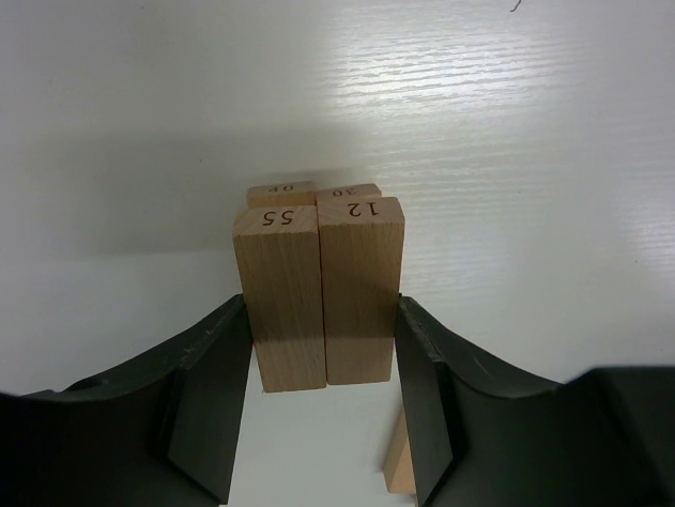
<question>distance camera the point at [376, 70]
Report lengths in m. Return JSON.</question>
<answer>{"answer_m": 0.149}</answer>
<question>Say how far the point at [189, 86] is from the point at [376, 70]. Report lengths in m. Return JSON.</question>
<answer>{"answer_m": 0.066}</answer>
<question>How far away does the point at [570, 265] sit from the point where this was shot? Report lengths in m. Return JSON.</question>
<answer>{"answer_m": 0.191}</answer>
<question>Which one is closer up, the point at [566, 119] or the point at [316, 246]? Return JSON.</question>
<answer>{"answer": "point at [316, 246]"}</answer>
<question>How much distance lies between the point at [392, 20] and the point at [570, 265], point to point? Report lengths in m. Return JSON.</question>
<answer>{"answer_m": 0.133}</answer>
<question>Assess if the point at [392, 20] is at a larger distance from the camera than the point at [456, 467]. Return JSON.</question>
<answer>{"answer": true}</answer>
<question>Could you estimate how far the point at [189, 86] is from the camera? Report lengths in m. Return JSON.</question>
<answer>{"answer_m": 0.145}</answer>
